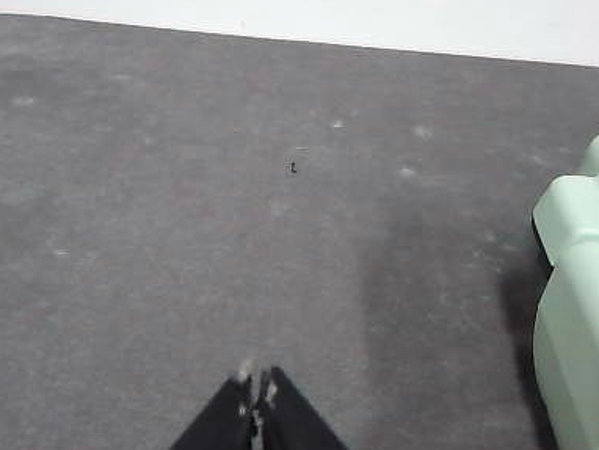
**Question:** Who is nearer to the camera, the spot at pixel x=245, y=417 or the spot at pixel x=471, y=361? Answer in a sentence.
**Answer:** Looking at the spot at pixel x=245, y=417 and the spot at pixel x=471, y=361, the camera sits closer to the spot at pixel x=245, y=417.

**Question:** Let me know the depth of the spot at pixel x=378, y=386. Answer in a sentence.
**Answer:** In this image, the depth of the spot at pixel x=378, y=386 is roughly 0.303 meters.

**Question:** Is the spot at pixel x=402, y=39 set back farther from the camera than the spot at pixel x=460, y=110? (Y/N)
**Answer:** Y

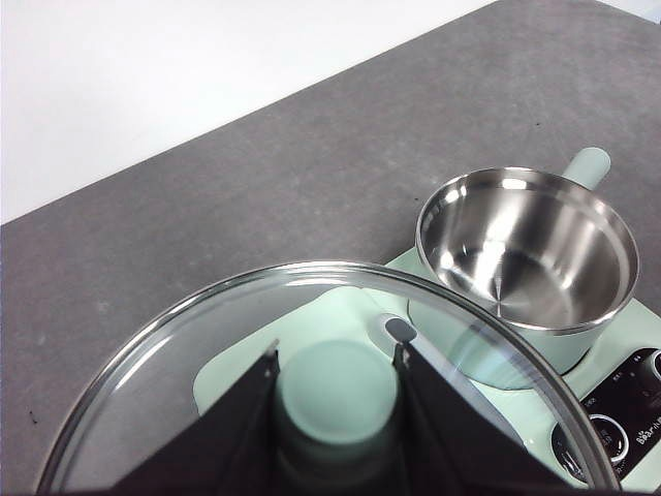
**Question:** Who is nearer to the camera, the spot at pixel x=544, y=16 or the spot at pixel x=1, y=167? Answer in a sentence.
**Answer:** Looking at the spot at pixel x=544, y=16 and the spot at pixel x=1, y=167, the camera sits closer to the spot at pixel x=1, y=167.

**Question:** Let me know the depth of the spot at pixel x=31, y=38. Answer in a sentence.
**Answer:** In this image, the depth of the spot at pixel x=31, y=38 is roughly 0.480 meters.

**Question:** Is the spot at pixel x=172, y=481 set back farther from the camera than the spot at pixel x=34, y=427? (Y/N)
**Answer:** N

